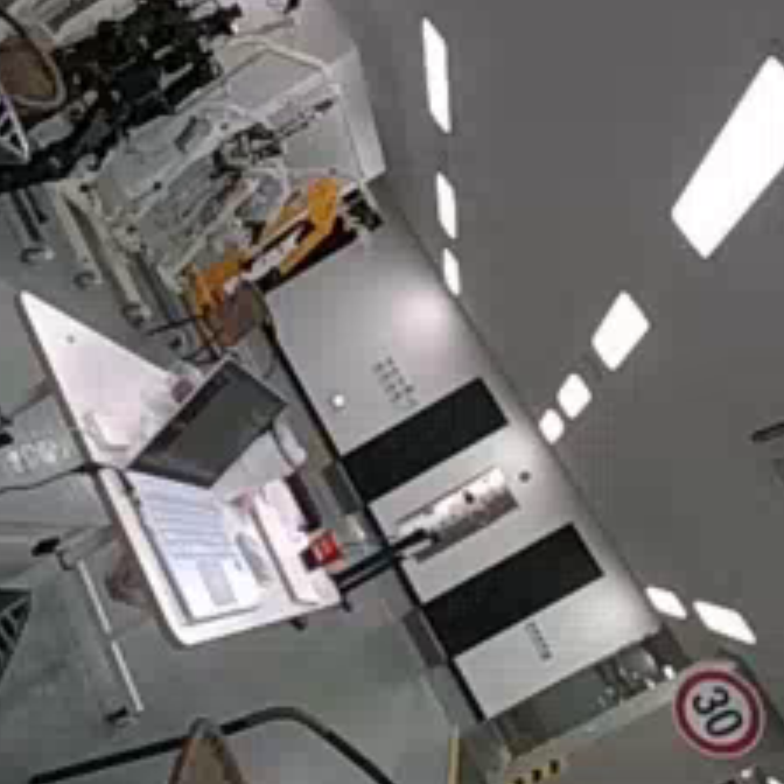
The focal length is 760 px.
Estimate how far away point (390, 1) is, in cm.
583.8
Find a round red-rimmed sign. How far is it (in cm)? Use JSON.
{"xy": [719, 701], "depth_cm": 403.7}
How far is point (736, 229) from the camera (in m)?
3.27
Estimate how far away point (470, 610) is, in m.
9.32
